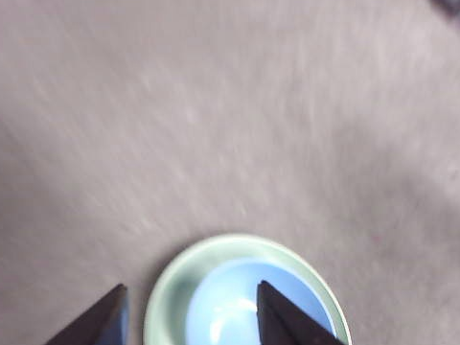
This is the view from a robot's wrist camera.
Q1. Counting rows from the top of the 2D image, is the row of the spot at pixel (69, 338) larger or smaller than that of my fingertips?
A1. Larger

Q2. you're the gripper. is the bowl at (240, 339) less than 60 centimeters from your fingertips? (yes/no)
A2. Yes

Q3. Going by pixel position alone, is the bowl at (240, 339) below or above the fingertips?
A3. Below

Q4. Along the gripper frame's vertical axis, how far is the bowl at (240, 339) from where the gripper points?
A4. Down by 21.0 centimeters

